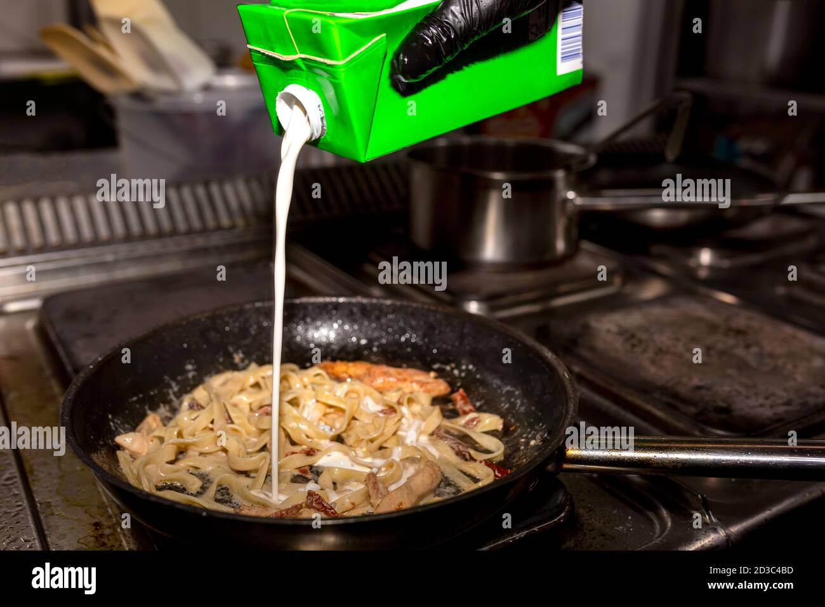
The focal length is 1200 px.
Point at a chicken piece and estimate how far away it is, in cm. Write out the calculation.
Position in the image: (388, 376)
Endpoints: (318, 365), (448, 388)
Size in the image = sqrt((448 - 318)^2 + (388 - 365)^2) = 132 px
True size ≈ 8.2 cm
Depth = focal length * true size / size in the image = 1200 * 8.2 / 132 = 74.5 cm
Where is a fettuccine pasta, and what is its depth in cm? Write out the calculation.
Position in the image: (316, 441)
Endpoints: (118, 451), (495, 438)
Size in the image = sqrt((495 - 118)^2 + (451 - 438)^2) = 377 px
True size ≈ 21.4 cm
Depth = focal length * true size / size in the image = 1200 * 21.4 / 377 = 68.1 cm
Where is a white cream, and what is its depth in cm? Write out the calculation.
Position in the image: (281, 211)
Endpoints: (275, 492), (294, 106)
Size in the image = sqrt((294 - 275)^2 + (492 - 106)^2) = 386 px
True size ≈ 20.8 cm
Depth = focal length * true size / size in the image = 1200 * 20.8 / 386 = 64.7 cm
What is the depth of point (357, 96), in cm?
57.9
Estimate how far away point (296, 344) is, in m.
0.769
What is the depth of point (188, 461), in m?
0.664
